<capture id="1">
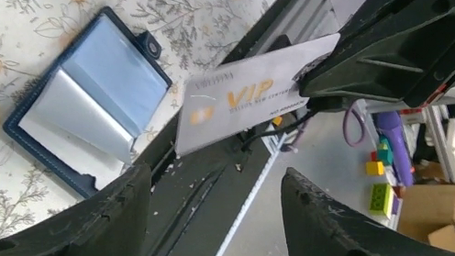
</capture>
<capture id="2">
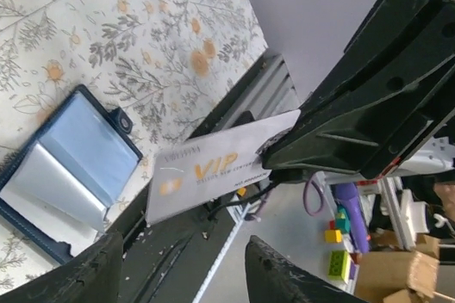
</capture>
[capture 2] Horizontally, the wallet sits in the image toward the left.
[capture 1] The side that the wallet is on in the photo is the left.
